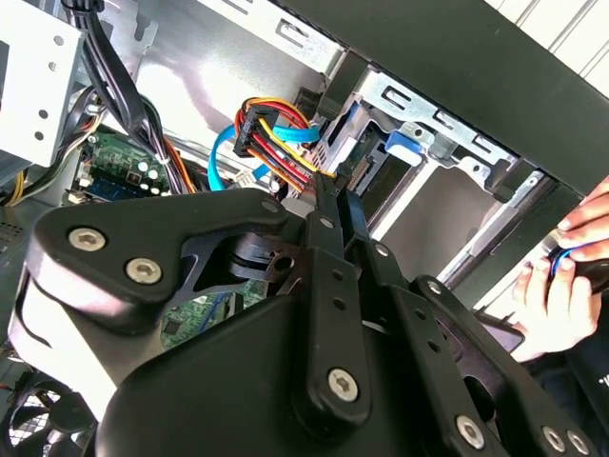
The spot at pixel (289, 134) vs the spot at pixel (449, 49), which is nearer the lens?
Of the spot at pixel (289, 134) and the spot at pixel (449, 49), the lower depth value goes to the spot at pixel (449, 49).
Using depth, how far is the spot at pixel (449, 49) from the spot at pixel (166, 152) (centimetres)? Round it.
A straight line from the spot at pixel (449, 49) to the spot at pixel (166, 152) would be 19 cm long.
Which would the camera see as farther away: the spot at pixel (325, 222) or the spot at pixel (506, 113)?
From the camera's viewpoint, the farther of the spot at pixel (325, 222) and the spot at pixel (506, 113) is the spot at pixel (506, 113).
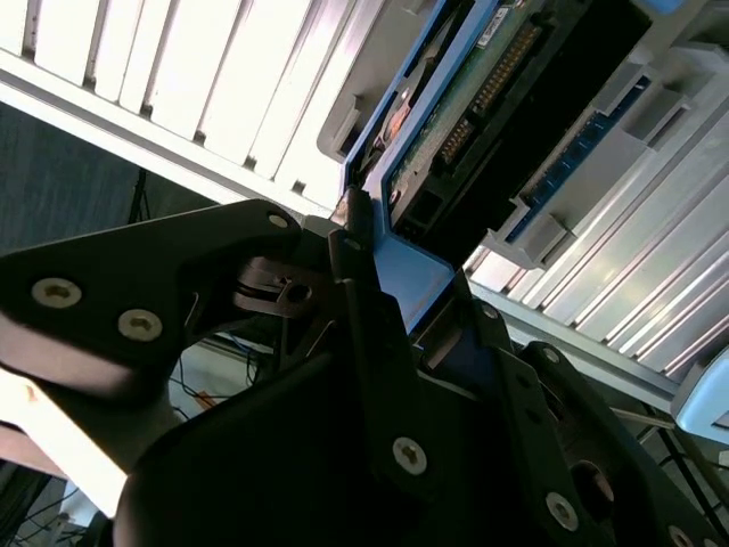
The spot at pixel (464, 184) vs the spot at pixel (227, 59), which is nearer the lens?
Of the spot at pixel (464, 184) and the spot at pixel (227, 59), the lower depth value goes to the spot at pixel (464, 184).
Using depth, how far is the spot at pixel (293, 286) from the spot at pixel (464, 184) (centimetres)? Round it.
A straight line from the spot at pixel (293, 286) to the spot at pixel (464, 184) would be 5 cm long.
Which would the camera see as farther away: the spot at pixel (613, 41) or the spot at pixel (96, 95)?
From the camera's viewpoint, the farther of the spot at pixel (613, 41) and the spot at pixel (96, 95) is the spot at pixel (96, 95).
